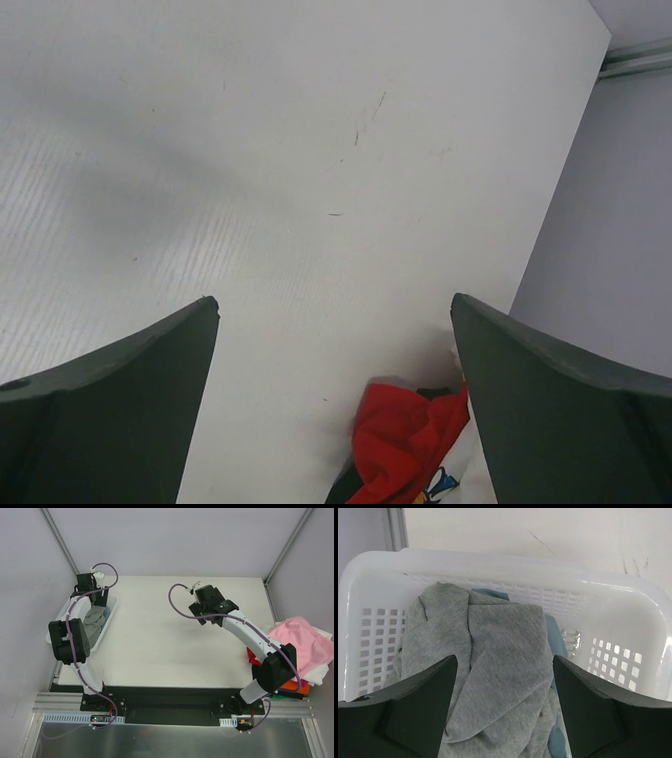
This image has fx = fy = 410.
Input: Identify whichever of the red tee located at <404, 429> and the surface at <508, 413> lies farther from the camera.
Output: The red tee located at <404, 429>.
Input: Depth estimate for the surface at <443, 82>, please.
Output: ~0.389 m.
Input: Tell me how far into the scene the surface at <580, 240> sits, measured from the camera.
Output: ~0.526 m.
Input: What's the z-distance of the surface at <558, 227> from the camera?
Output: ~0.553 m.
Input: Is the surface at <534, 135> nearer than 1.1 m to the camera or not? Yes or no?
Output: Yes.
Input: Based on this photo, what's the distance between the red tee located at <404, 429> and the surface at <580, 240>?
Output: ~0.344 m.
